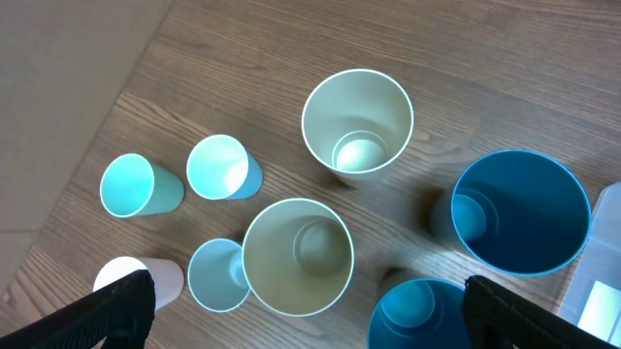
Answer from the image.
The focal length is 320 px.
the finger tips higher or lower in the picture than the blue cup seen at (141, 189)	lower
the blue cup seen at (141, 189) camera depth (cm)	44.4
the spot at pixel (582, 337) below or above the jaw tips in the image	below
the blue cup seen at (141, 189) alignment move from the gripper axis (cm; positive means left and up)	(24.2, -14.1)
